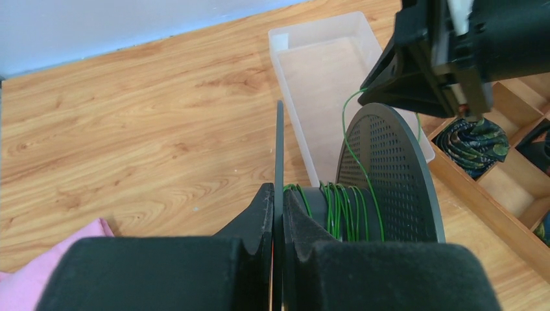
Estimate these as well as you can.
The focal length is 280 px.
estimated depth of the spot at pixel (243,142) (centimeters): 46.0
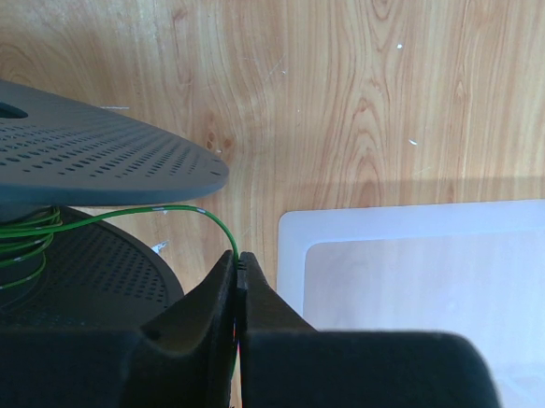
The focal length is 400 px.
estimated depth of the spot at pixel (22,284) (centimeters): 13.9
